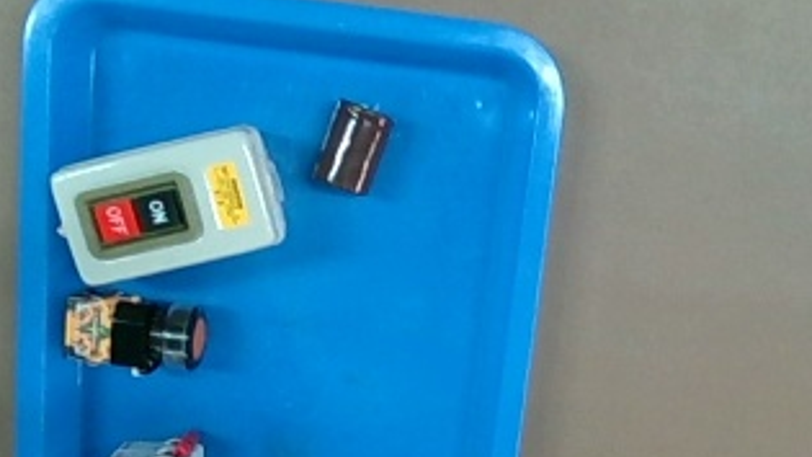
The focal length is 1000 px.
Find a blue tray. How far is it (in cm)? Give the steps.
Location: (354, 393)
Endpoints: (22, 285), (533, 332)
Apparent span = √((533 − 22)² + (332 − 285)²) = 513 px
Real span ≈ 26.1 cm
Depth = focal length × real span / apparent span = 1000 × 26.1 / 513 = 50.9 cm
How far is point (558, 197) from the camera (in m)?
0.539
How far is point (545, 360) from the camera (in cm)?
56.0
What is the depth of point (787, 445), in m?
0.581
